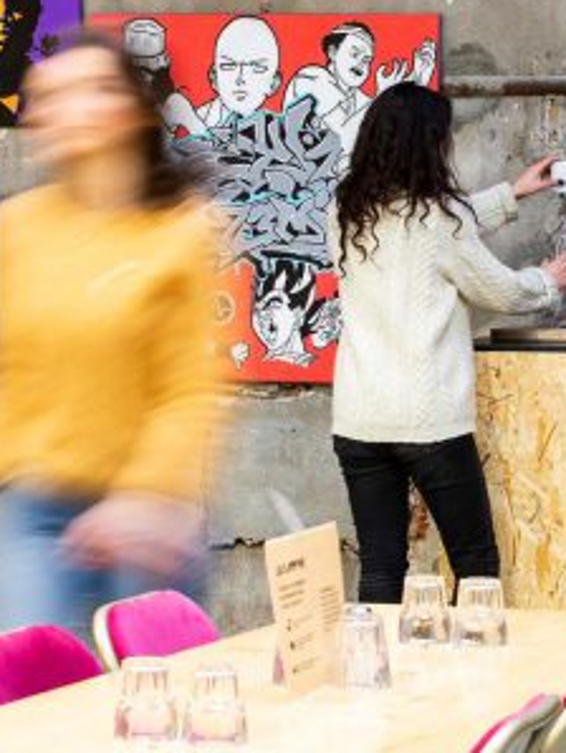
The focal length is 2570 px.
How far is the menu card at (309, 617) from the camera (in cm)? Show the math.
Endpoints: (300, 530), (312, 690)
Real span: about 25.1 cm
Apparent span = sqrt((312 - 300)^2 + (690 - 530)^2) = 160 px
Distance from the camera = focal length * real span / apparent span = 2570 * 25.1 / 160 = 403.2 cm
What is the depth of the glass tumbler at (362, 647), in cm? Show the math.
Endpoints: (361, 604), (368, 689)
Real span: about 13.3 cm
Apparent span = sqrt((368 - 361)^2 + (689 - 604)^2) = 85 px
Distance from the camera = focal length * real span / apparent span = 2570 * 13.3 / 85 = 402.1 cm
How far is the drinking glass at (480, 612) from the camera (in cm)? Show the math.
Endpoints: (479, 577), (480, 646)
Real span: about 11.9 cm
Apparent span = sqrt((480 - 479)^2 + (646 - 577)^2) = 69 px
Distance from the camera = focal length * real span / apparent span = 2570 * 11.9 / 69 = 443.2 cm
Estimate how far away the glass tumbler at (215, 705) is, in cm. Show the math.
Endpoints: (215, 665), (215, 744)
Real span: about 10.9 cm
Apparent span = 744 - 665 = 79 px
Distance from the camera = focal length * real span / apparent span = 2570 * 10.9 / 79 = 354.6 cm
